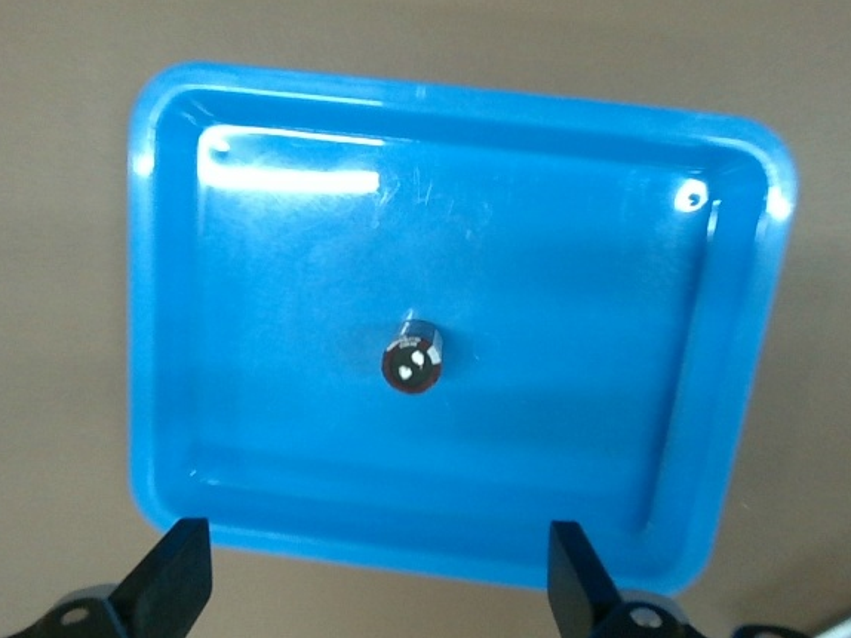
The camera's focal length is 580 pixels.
[request] how far do I still have to push forward to be even with the blue tray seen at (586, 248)
A. 0.457 m B. 0.163 m C. 0.273 m D. 0.766 m
[reply] B
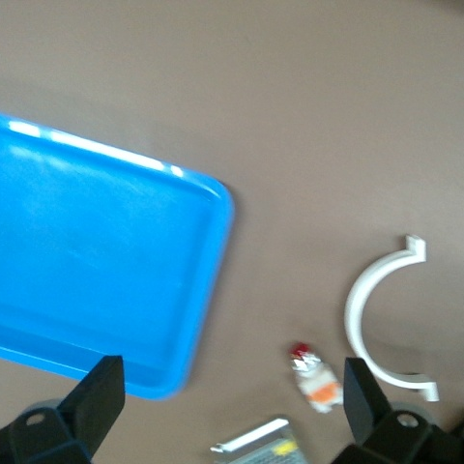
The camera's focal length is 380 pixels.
[request] how far do I still have to push forward to be even with the blue tray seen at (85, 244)
A. 0.274 m B. 1.202 m C. 0.448 m D. 0.734 m
[reply] A
